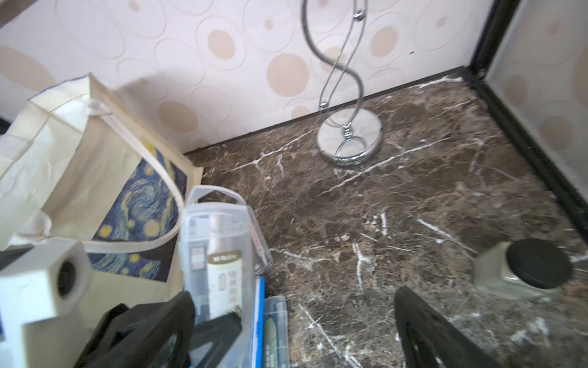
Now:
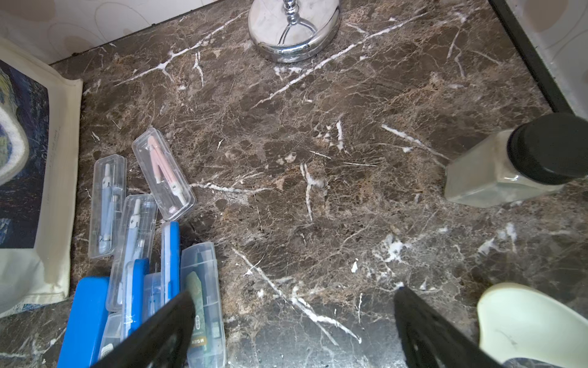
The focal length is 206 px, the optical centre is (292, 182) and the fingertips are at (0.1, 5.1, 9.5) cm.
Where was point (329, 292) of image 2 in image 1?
[377, 355]
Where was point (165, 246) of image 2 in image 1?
[255, 294]
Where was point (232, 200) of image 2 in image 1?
[299, 265]
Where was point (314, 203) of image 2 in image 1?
[364, 276]
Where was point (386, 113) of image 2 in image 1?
[421, 210]
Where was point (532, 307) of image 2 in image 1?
out of view
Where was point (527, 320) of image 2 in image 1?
out of view
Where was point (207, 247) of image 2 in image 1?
[280, 300]
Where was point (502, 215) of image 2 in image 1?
[531, 309]
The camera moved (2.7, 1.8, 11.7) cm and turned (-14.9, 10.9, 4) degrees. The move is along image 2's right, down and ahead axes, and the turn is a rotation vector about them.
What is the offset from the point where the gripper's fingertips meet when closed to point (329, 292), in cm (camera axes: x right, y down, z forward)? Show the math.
In image 1: (377, 355)
Lens distortion: small, but non-square pixels can throw off triangulation
Estimated depth: about 22.9 cm
Right of the camera: about 4.1 cm
Down from the camera: about 11.4 cm
From the fingertips = (right, down, depth) - fingertips = (4.1, 11.4, 22.9) - (0.1, 5.1, 9.5) = (4.0, 6.3, 13.4) cm
Between the fingers? no
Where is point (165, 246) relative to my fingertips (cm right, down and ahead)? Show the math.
In image 1: (255, 294)
Lens distortion: small
Without the rotation = (255, 294) rotated by (14.9, -10.9, -4) degrees = (224, 239)
Parallax in x = 224 - 165 = 59 px
Pixels from centre = 224 - 292 = -68 px
Depth = (focal length * move right - pixels from centre * move ahead) / parallax = (206 * 2.7 - (-68) * 11.7) / 59 = (556.2 - (-795.6)) / 59 = 1351.8 / 59 = 22.9 cm
Right of the camera: about -14.2 cm
Down from the camera: about 6.6 cm
From the fingertips = (right, down, depth) - fingertips = (-14.2, 6.6, 22.9) - (0.1, 5.1, 9.5) = (-14.3, 1.5, 13.4) cm
Between the fingers? no
